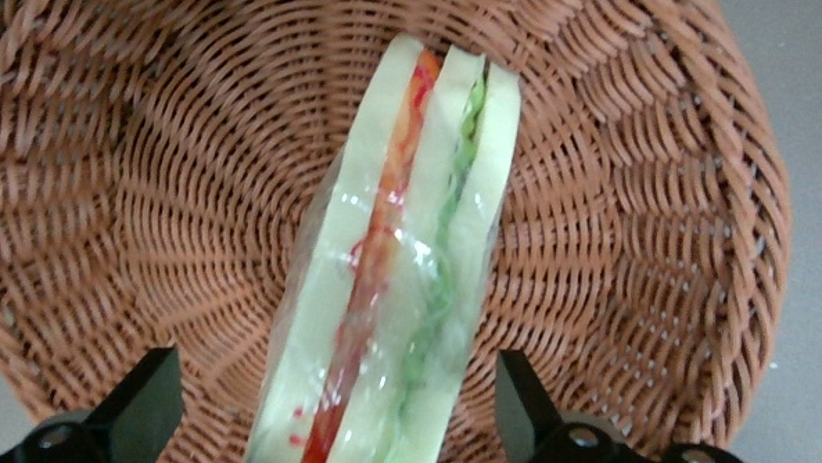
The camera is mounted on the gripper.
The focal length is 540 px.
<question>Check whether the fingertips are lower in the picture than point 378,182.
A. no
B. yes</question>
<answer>B</answer>
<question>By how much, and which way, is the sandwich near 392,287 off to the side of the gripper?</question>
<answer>0.6 in to the right</answer>
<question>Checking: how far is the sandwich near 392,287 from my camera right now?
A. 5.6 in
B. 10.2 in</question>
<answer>A</answer>
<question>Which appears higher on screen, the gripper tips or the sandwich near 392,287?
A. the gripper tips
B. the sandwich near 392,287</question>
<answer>B</answer>
